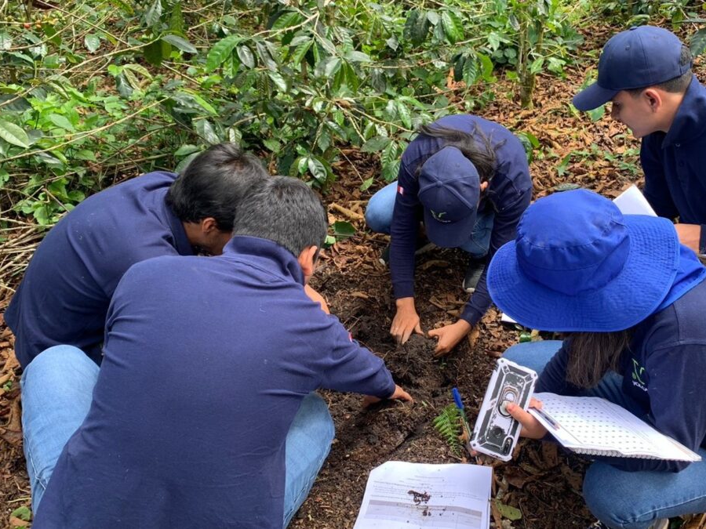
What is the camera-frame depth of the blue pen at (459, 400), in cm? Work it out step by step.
Opposite edges: (453, 387), (463, 414)
True size across the view ≈ 12.7 cm
Size in the image = √((463 − 453)² + (414 − 387)²) = 29 px
Focal length ≈ 600 px
Depth = focal length × true size ÷ size in the image = 600 × 12.7 ÷ 29 = 262.8 cm
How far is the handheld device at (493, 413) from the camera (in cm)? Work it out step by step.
Opposite edges: (518, 365), (488, 456)
True size across the view ≈ 32.8 cm
Size in the image = √((518 − 488)² + (456 − 365)²) = 96 px
Depth = focal length × true size ÷ size in the image = 600 × 32.8 ÷ 96 = 205.0 cm
